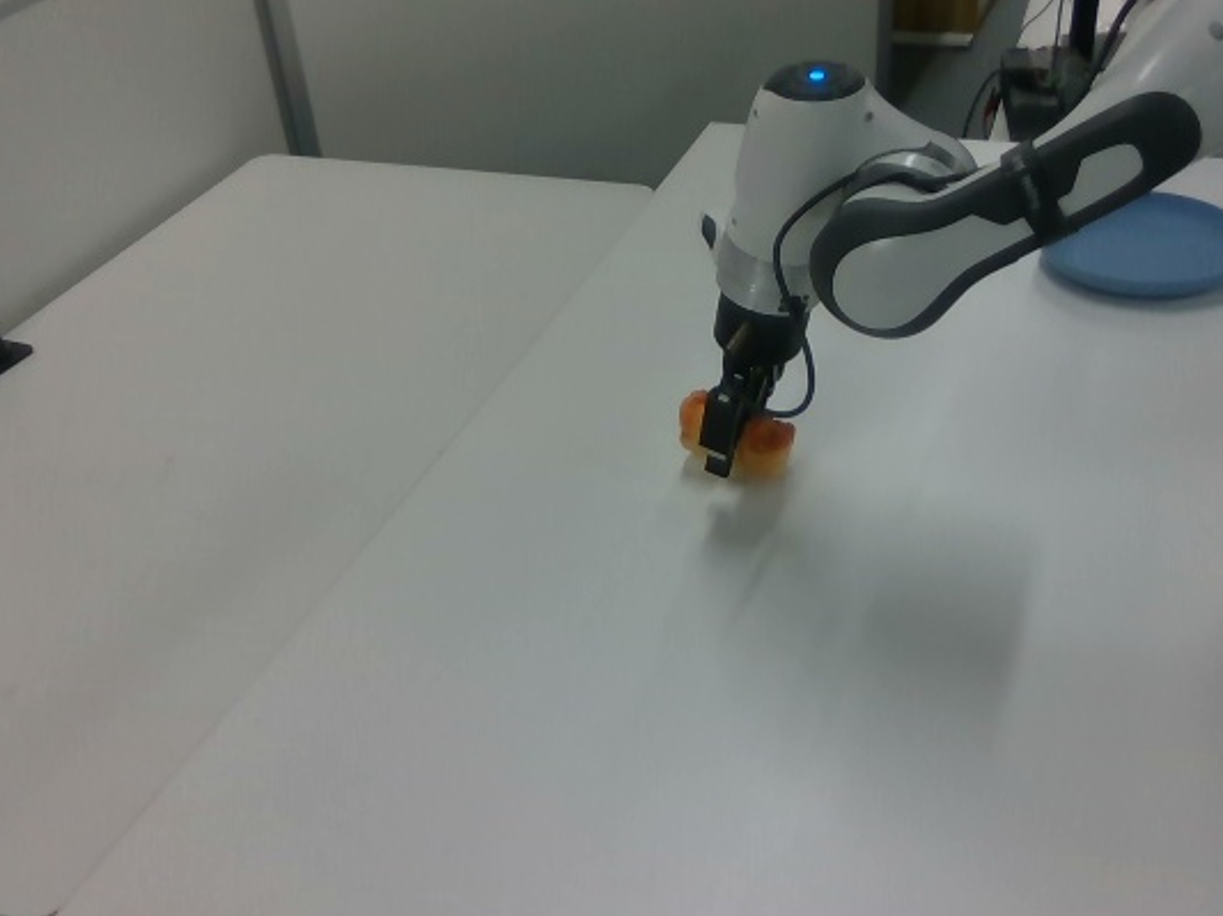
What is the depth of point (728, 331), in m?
1.12
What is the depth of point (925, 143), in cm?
99.5
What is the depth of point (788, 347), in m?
1.12
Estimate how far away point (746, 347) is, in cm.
111.5
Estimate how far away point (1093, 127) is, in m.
0.86
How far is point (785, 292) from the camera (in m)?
1.07
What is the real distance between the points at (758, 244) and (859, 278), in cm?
13.1
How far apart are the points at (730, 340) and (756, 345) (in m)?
0.02
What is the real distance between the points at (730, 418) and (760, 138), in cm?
23.1
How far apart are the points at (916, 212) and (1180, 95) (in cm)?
17.1
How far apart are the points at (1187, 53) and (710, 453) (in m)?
0.49
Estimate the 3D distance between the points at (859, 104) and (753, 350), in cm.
21.7
